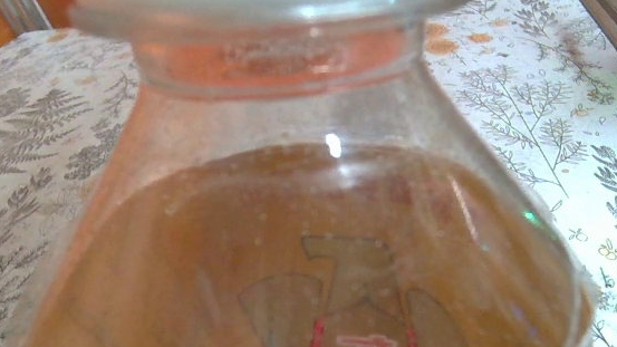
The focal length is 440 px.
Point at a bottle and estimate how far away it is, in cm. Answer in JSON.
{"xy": [304, 300], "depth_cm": 21.7}
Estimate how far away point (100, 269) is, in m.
0.250
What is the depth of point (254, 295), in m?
0.223
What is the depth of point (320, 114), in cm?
34.3
